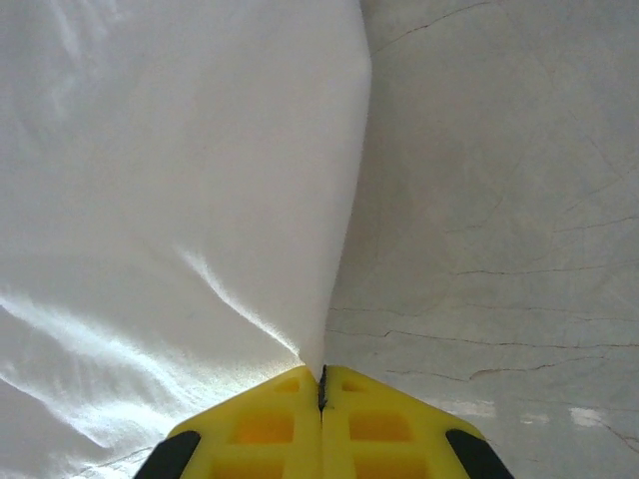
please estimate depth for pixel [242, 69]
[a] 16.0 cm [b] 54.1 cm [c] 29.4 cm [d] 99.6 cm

a

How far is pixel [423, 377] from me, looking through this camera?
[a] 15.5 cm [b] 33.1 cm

a

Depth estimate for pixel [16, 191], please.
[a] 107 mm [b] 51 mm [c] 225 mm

c

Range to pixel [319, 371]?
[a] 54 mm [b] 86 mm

b

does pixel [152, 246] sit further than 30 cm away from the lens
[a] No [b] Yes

a

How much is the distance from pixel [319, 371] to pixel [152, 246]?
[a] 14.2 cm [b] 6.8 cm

a

